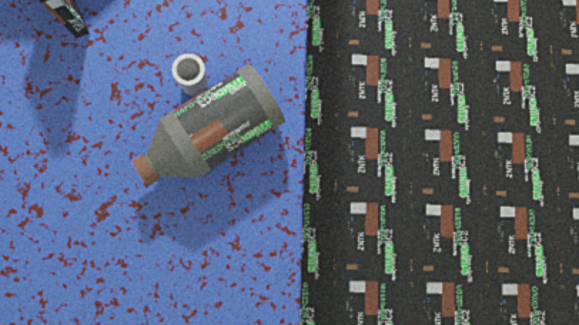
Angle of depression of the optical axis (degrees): 83
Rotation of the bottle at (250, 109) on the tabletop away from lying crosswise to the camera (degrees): 34
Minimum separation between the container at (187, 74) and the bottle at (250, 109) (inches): 0.3
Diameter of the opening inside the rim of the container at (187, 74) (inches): 0.9
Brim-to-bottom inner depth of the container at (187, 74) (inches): 2.0
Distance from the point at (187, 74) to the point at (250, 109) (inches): 4.1
